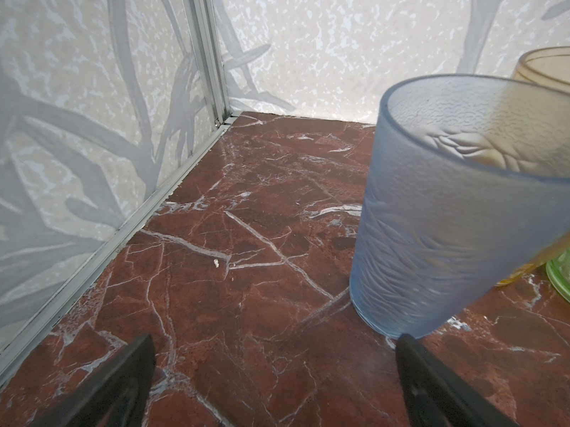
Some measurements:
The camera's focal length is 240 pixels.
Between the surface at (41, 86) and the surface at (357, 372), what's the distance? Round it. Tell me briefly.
Looks like 0.35 m.
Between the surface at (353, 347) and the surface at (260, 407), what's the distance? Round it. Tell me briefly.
Looks like 0.07 m.
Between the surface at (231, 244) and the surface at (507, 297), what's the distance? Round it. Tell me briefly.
Looks like 0.23 m.
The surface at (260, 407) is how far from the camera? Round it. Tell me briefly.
Estimated at 0.15 m.
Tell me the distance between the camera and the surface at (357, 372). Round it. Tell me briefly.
0.16 m or so.
